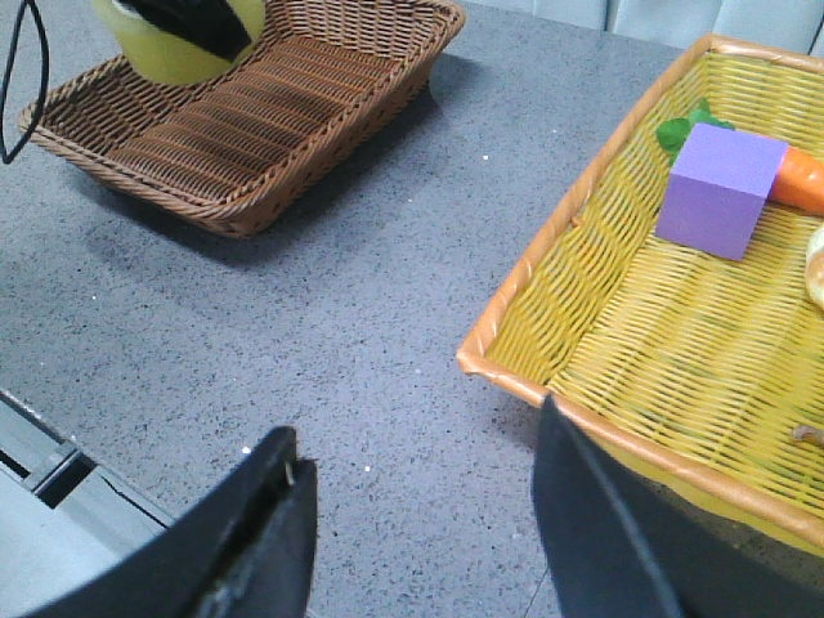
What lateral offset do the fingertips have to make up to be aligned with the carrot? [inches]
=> 10.6 inches to the right.
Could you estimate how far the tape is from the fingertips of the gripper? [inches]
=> Around 15.9 inches.
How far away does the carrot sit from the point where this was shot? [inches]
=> Around 17.5 inches.
